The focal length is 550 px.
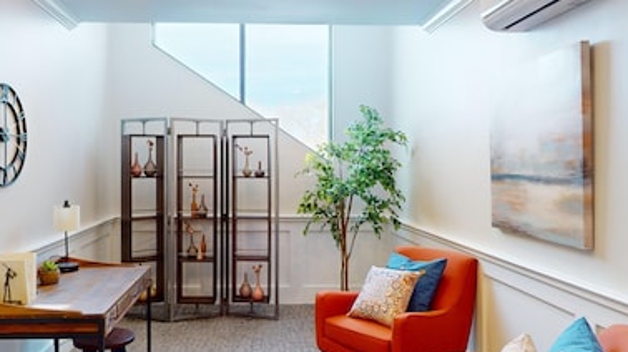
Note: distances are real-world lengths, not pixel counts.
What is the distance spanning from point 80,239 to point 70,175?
566 mm

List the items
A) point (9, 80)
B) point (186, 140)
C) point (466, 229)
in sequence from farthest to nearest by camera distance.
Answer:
point (186, 140), point (466, 229), point (9, 80)

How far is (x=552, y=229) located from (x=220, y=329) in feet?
10.1

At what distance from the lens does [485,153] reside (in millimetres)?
3365

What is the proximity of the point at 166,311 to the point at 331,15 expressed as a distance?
307 centimetres

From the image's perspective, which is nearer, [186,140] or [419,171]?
[419,171]

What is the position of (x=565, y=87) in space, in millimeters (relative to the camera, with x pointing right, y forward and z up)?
(1072, 2439, 383)

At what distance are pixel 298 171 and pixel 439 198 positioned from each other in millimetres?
1843

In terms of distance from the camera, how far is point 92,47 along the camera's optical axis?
4782 millimetres

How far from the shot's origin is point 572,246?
2430mm

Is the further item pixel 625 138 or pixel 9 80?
pixel 9 80

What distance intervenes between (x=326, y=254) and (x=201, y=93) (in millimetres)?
2096

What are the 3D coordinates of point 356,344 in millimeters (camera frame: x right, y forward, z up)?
(243, 3291, -1000)

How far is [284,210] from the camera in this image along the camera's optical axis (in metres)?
5.62

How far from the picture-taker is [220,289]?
17.7ft

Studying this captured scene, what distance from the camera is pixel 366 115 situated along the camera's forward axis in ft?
15.8

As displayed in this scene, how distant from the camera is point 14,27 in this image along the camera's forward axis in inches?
117

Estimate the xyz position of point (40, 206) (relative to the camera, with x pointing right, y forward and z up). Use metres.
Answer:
(-1.79, 3.43, -0.20)

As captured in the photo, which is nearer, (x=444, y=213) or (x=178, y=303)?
(x=444, y=213)

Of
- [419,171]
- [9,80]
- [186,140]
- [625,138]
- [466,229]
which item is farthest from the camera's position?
[186,140]

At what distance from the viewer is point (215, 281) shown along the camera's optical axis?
5.22 m

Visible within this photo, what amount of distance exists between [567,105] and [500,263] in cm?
104

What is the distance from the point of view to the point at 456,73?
150 inches
